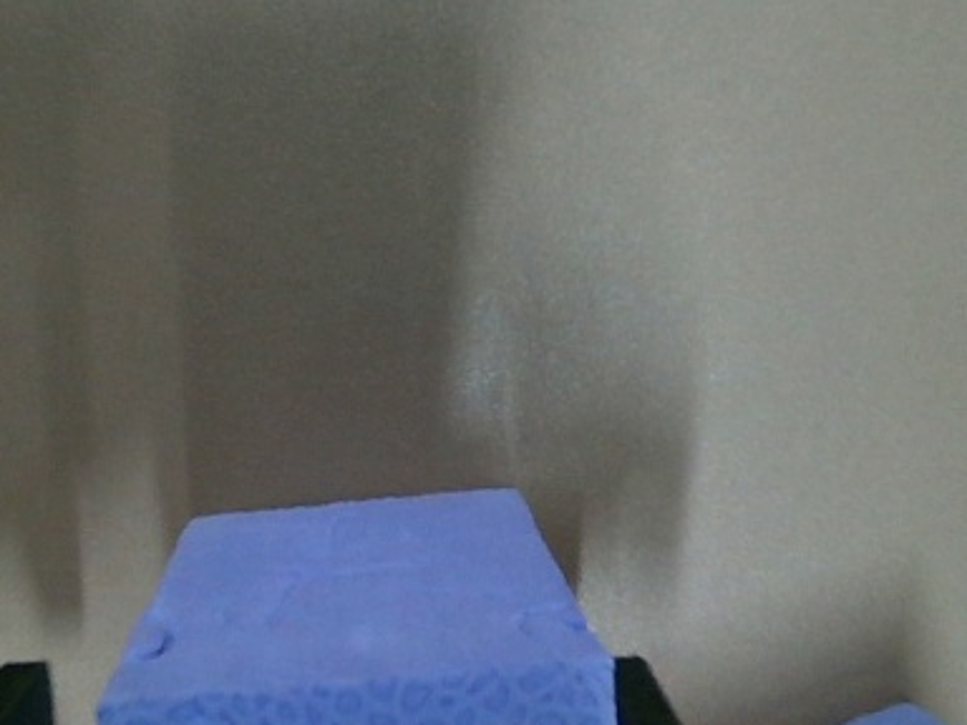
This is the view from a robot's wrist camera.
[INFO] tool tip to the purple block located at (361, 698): 6 cm
